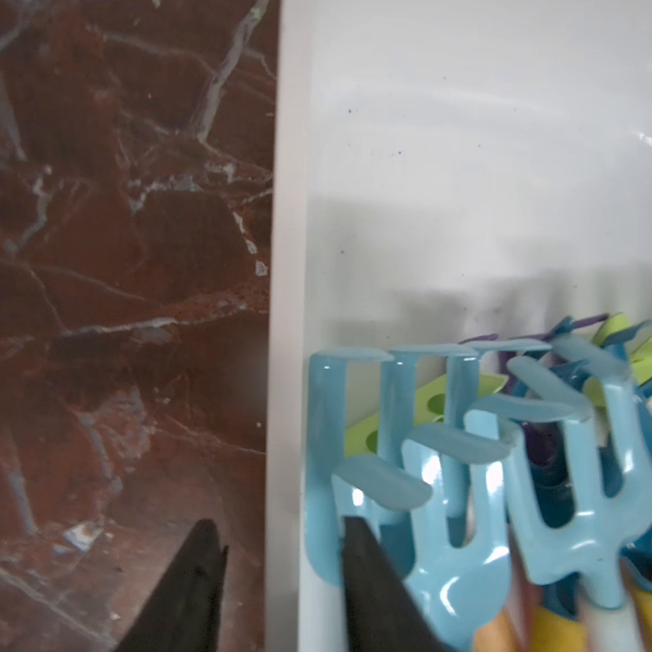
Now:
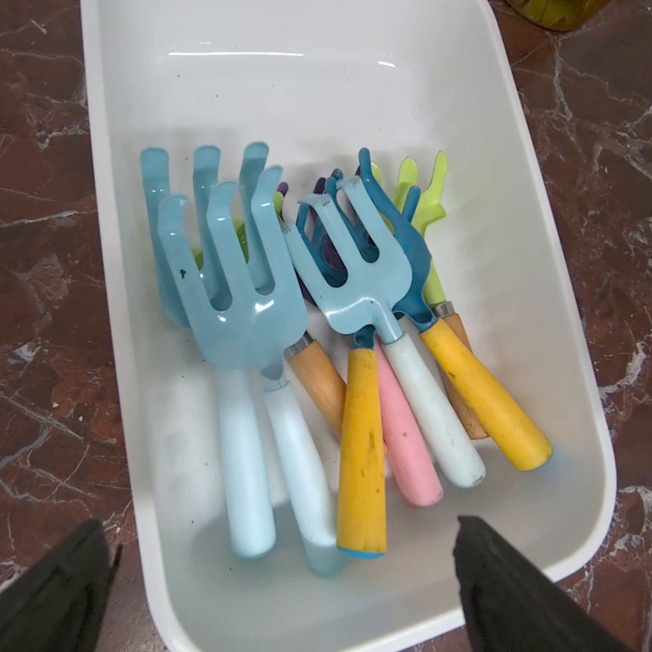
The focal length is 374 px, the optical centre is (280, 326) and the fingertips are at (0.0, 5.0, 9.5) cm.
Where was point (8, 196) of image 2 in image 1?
[76, 286]
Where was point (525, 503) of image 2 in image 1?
out of view
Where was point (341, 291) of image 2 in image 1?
[559, 534]
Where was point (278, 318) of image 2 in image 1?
[473, 586]
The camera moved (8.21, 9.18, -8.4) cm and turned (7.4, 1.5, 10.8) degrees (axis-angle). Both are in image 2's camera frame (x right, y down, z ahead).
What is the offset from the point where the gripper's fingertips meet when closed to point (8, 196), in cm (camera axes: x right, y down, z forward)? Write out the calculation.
Same point in image 1: (76, 286)
Lens distortion: small
With the camera's turn undone = (76, 286) rotated by (-7.4, -1.5, -10.8) degrees = (64, 374)
Shift in y = 374 - 196 = 178 px
Pixels from centre = 374 - 326 = 48 px
Depth = (focal length * move down - pixels from centre * move ahead) / shift = (374 * 9.18 - 48 * (-8.4)) / 178 = (3433.32 - (-403.2)) / 178 = 3836.52 / 178 = 21.6 cm
Right of the camera ~ -15.8 cm
Down from the camera ~ -7.0 cm
From the fingertips = (right, down, depth) - fingertips = (-15.8, -7.0, 21.6) - (0.0, 5.0, 9.5) = (-15.8, -12.0, 12.1) cm
Would the fingertips close on that exact spot? no
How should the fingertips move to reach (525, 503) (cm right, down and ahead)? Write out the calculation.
Same point in image 1: out of view, so can't triangulate
Depth ~ 22.5 cm
Right of the camera ~ 14.8 cm
Down from the camera ~ 10.0 cm
From the fingertips = (right, down, depth) - fingertips = (14.8, 10.0, 22.5) - (0.0, 5.0, 9.5) = (14.8, 5.0, 13.0) cm
Would the fingertips close on that exact spot? no
